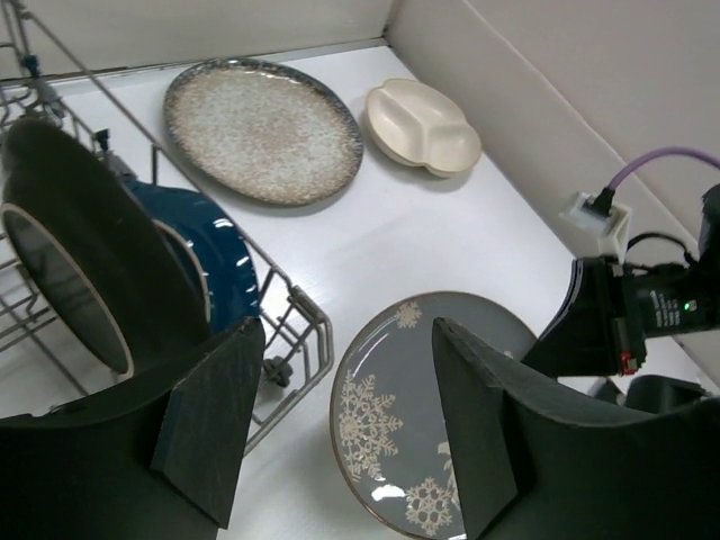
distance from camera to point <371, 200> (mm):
643
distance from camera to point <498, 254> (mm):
689
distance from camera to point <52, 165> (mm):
244
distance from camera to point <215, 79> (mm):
634
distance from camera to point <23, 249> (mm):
317
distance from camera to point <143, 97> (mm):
578
